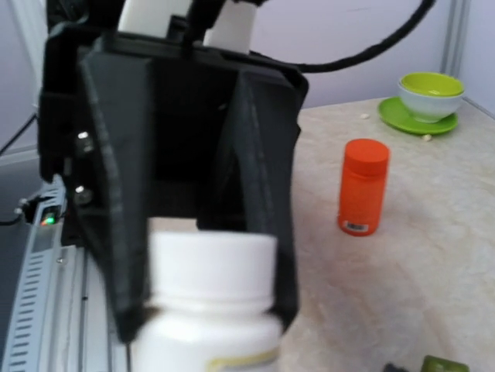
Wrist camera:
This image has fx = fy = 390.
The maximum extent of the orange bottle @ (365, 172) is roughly 0.11m.
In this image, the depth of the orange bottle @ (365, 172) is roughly 0.41m.
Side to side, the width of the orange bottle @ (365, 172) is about 0.05m.
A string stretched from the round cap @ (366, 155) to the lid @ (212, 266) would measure 0.37m.
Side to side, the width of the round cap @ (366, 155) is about 0.05m.
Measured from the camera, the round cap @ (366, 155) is 0.41m away.
